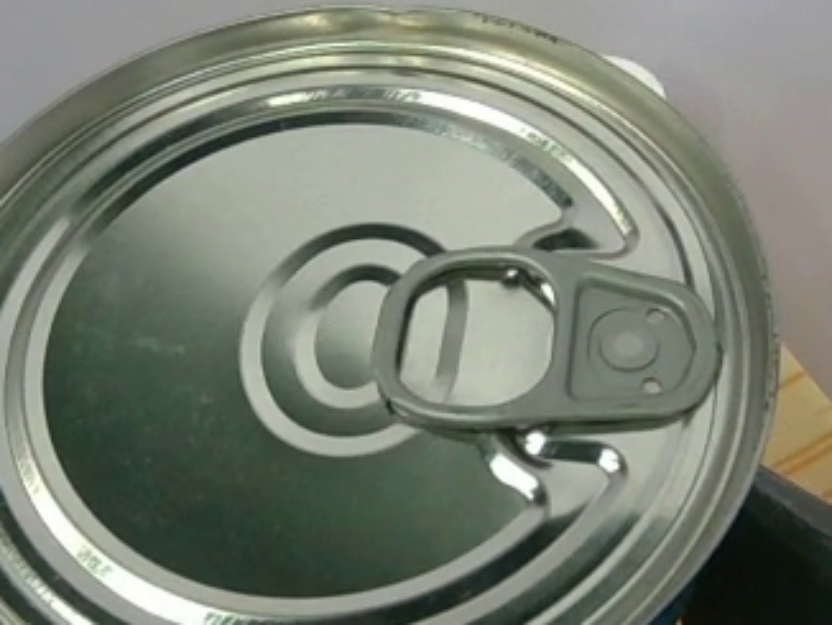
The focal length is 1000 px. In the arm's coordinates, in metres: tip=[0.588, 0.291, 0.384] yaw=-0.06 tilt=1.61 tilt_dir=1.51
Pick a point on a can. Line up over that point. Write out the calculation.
Can: at (322, 386)
Where the gripper would land: (365, 457)
Error right in the image ≈ 0.001 m
Error up in the image ≈ -0.029 m, ignoring height (the point only appears above the landing spot because of the viewpoint)
Image right, in the arm's axes = (cos(yaw), sin(yaw)) = (cos(-0.06), sin(-0.06)) = (0.998, -0.060)
Image up, in the arm's axes = (-sin(yaw), cos(yaw)) = (0.060, 0.998)
Move = error right * image right + error up * image up = 0.001 * (0.998, -0.060) + (-0.029) * (0.060, 0.998) = (-0.001, -0.029) m
Goal = tip + move = (0.588, 0.291) + (-0.001, -0.029) = (0.587, 0.262) m
Distance to move = sqrt((-0.001)^2 + (-0.029)^2) = 0.029 m
Lined up before moving (within 0.02 m)? 0.029 >= 0.02, so no
